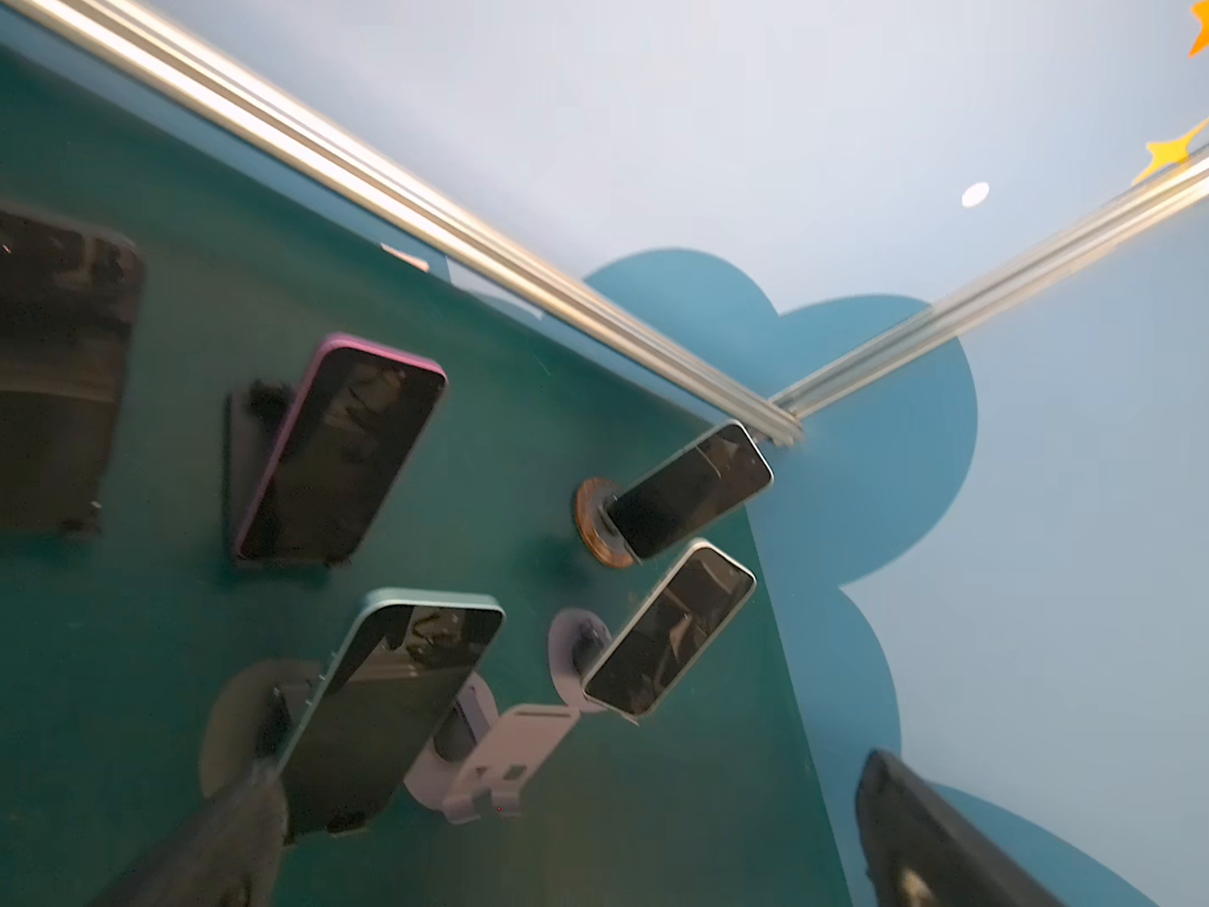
Prompt: Jaw opening for the black phone located at (715, 474)?
Response: Approximately 6.6 cm.

Prompt: Not the length, the width: how wide is the purple phone located at (371, 389)?
Response: Best guess: 7.0 cm.

Prompt: So how long's the black phone located at (715, 474)?
Response: 14.3 cm or so.

Prompt: The blue-edged phone located at (416, 643) and the purple phone located at (371, 389): distance?
Response: Just about 12.1 cm.

Prompt: Does the black phone located at (715, 474) or the purple phone located at (371, 389) sit farther from the camera?
Response: The black phone is further.

